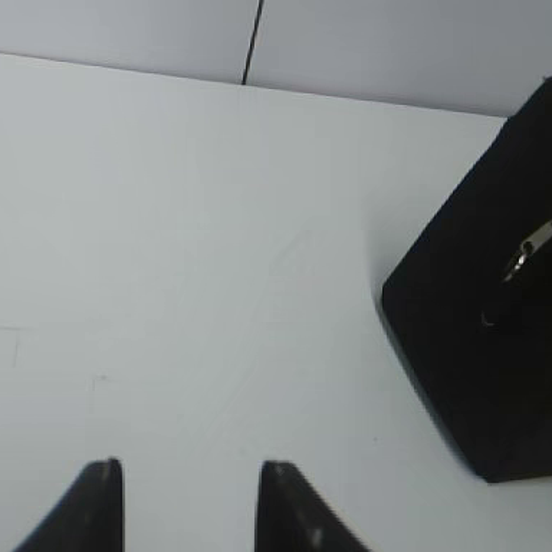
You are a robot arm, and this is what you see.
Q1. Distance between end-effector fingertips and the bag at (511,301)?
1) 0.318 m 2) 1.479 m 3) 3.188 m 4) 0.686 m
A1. 1)

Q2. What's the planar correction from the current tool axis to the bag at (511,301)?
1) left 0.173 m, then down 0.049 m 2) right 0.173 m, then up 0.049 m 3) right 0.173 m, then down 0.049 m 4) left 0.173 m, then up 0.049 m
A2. 3)

